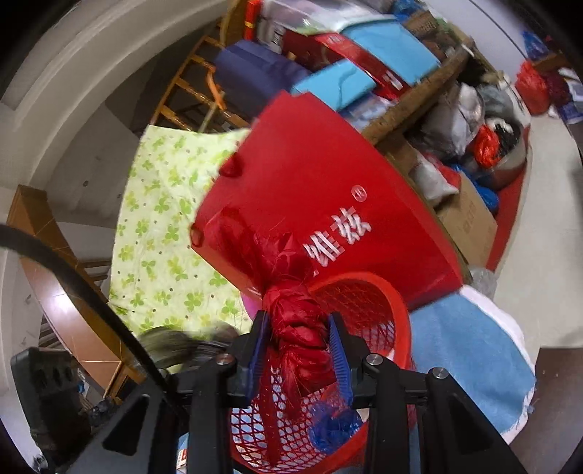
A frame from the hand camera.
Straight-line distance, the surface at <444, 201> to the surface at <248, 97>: 722 mm.
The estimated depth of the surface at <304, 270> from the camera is 140 mm.
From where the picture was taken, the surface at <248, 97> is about 579 mm away.
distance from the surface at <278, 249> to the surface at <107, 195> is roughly 3729 mm
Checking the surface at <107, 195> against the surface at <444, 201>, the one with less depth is the surface at <444, 201>.
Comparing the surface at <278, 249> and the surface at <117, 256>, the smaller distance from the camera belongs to the surface at <278, 249>.
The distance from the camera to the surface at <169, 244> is 1137 mm.
